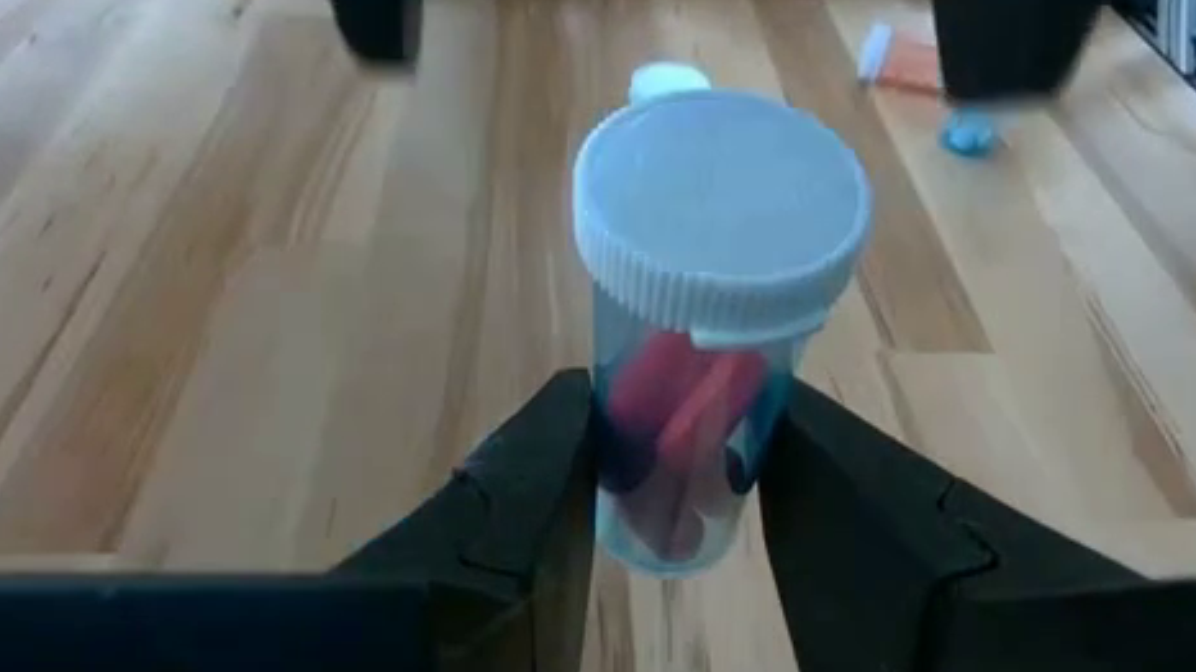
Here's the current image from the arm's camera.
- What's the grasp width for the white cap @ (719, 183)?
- 24 mm.
